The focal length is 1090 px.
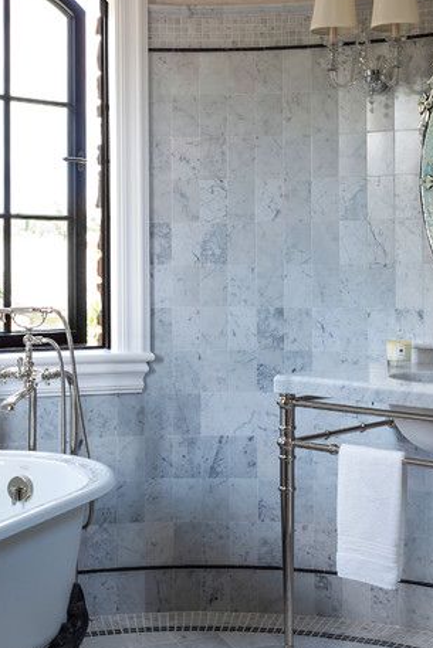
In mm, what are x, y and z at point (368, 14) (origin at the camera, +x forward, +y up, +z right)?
(3676, 1054, 517)

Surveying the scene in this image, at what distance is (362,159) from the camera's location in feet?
12.1

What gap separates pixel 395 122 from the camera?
3619mm

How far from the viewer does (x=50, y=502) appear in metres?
2.82

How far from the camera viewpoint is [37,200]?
3880 millimetres

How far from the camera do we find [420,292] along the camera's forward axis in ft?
11.8

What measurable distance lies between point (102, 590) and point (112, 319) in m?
0.94

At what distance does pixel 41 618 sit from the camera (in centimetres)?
295

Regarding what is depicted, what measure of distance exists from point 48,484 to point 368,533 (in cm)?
95

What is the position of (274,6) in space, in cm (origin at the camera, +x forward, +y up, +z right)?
(376, 110, 20)

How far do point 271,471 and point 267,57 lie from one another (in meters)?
1.45

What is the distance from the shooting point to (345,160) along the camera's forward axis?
3722 mm

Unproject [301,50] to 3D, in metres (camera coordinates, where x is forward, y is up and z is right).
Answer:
(3.76, 0.95, 0.30)

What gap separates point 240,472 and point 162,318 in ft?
2.01

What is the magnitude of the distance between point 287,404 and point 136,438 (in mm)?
781

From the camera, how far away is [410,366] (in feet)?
11.1

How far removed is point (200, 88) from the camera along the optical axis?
150 inches

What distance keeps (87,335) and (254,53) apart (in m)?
1.16
